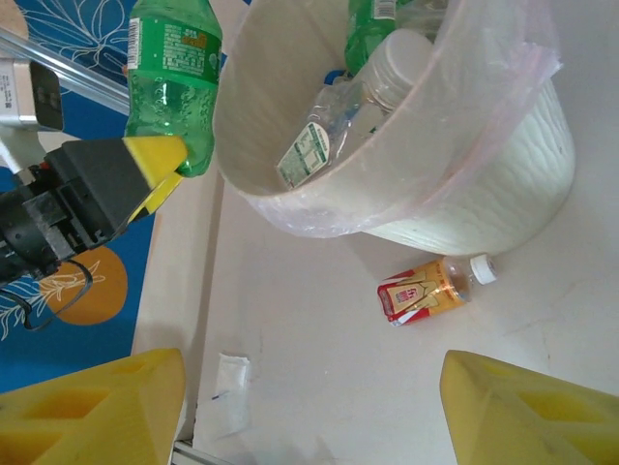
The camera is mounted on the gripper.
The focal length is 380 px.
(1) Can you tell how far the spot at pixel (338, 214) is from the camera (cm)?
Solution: 26.1 centimeters
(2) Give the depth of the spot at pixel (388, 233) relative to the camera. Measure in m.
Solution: 0.348 meters
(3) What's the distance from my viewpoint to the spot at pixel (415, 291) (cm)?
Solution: 43.2 centimeters
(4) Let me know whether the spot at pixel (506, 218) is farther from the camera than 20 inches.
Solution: no
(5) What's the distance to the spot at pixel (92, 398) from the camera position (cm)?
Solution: 7.1 centimeters
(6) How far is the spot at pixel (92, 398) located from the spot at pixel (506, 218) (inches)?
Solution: 14.1 inches
